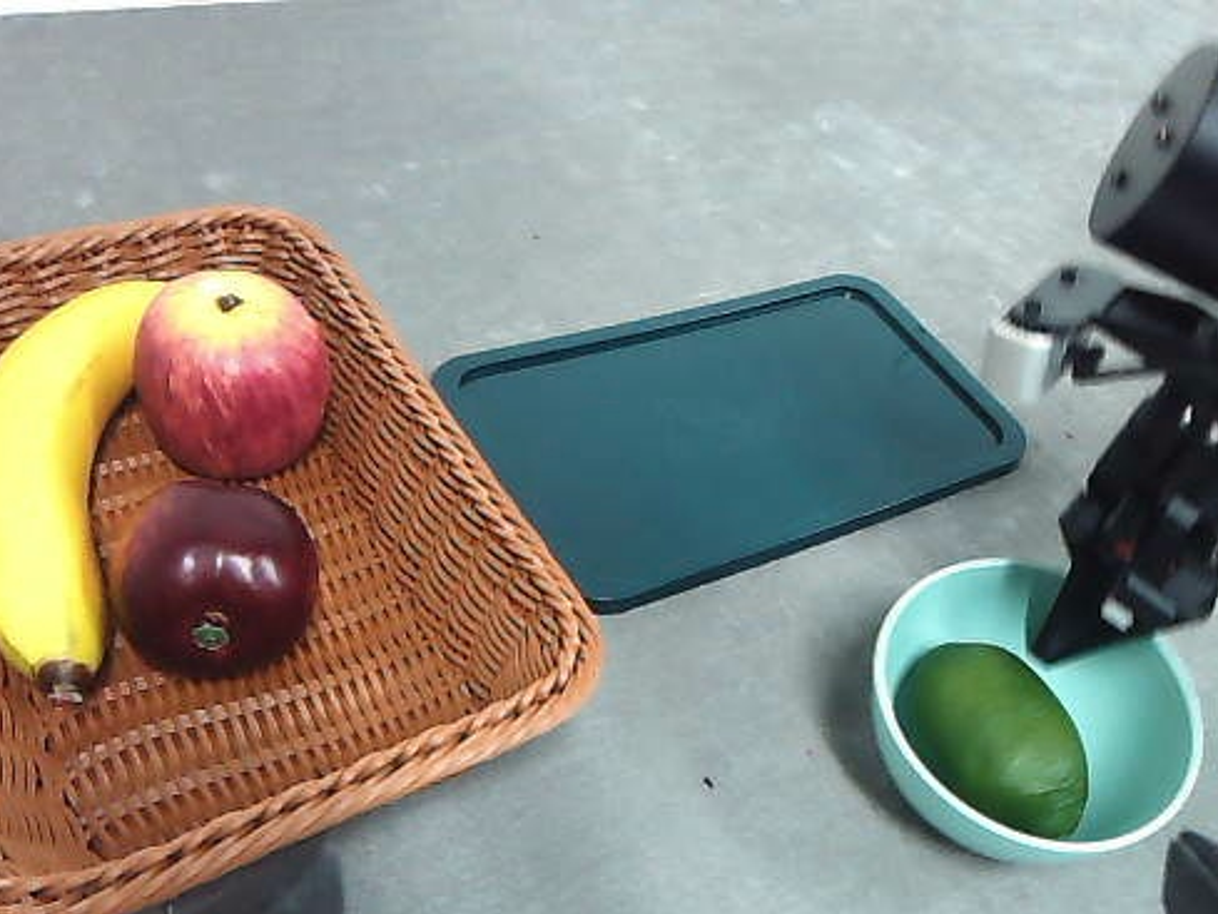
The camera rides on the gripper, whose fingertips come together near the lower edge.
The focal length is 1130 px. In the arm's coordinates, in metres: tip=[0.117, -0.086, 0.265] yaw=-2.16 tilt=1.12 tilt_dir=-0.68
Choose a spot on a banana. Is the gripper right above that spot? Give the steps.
Banana: at (21, 499)
Where the gripper would land: below the picture
Error right in the picture ≈ -0.219 m
Error up in the picture ≈ 0.225 m
Picture right, in the arm's axes = (cos(yaw), sin(yaw)) = (cos(-2.16), sin(-2.16)) = (-0.556, -0.831)
Picture up, in the arm's axes = (-sin(yaw), cos(yaw)) = (0.831, -0.556)
Move = error right * picture right + error up * picture up = -0.219 * (-0.556, -0.831) + 0.225 * (0.831, -0.556) = (0.309, 0.057) m
Target = tip + move = (0.117, -0.086) + (0.309, 0.057) = (0.426, -0.029) m
Length of the move = sqrt(0.309^2 + 0.057^2) = 0.314 m
Lined up (within 0.02 m)? 0.314 >= 0.02, so no
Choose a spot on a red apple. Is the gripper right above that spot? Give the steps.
Red apple: at (235, 372)
Where the gripper would land: below the picture
Error right in the picture ≈ -0.164 m
Error up in the picture ≈ 0.284 m
Picture right, in the arm's axes = (cos(yaw), sin(yaw)) = (cos(-2.16), sin(-2.16)) = (-0.556, -0.831)
Picture up, in the arm's axes = (-sin(yaw), cos(yaw)) = (0.831, -0.556)
Move = error right * picture right + error up * picture up = -0.164 * (-0.556, -0.831) + 0.284 * (0.831, -0.556) = (0.327, -0.022) m
Target = tip + move = (0.117, -0.086) + (0.327, -0.022) = (0.444, -0.108) m
Length of the move = sqrt(0.327^2 + (-0.022)^2) = 0.328 m
Lined up (within 0.02 m)? 0.328 >= 0.02, so no
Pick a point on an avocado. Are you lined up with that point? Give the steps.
Avocado: at (992, 738)
Where the gripper would land: below the picture
Error right in the picture ≈ 0.119 m
Error up in the picture ≈ 0.176 m
Picture right, in the arm's axes = (cos(yaw), sin(yaw)) = (cos(-2.16), sin(-2.16)) = (-0.556, -0.831)
Picture up, in the arm's axes = (-sin(yaw), cos(yaw)) = (0.831, -0.556)
Move = error right * picture right + error up * picture up = 0.119 * (-0.556, -0.831) + 0.176 * (0.831, -0.556) = (0.080, -0.197) m
Target = tip + move = (0.117, -0.086) + (0.080, -0.197) = (0.197, -0.283) m
Length of the move = sqrt(0.080^2 + (-0.197)^2) = 0.213 m
Lined up (within 0.02 m)? 0.213 >= 0.02, so no
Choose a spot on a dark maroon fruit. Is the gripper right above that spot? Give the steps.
Dark maroon fruit: at (210, 576)
Where the gripper would land: below the picture
Error right in the picture ≈ -0.148 m
Error up in the picture ≈ 0.194 m
Picture right, in the arm's axes = (cos(yaw), sin(yaw)) = (cos(-2.16), sin(-2.16)) = (-0.556, -0.831)
Picture up, in the arm's axes = (-sin(yaw), cos(yaw)) = (0.831, -0.556)
Move = error right * picture right + error up * picture up = -0.148 * (-0.556, -0.831) + 0.194 * (0.831, -0.556) = (0.244, 0.015) m
Target = tip + move = (0.117, -0.086) + (0.244, 0.015) = (0.361, -0.071) m
Length of the move = sqrt(0.244^2 + 0.015^2) = 0.244 m
Lined up (within 0.02 m)? 0.244 >= 0.02, so no
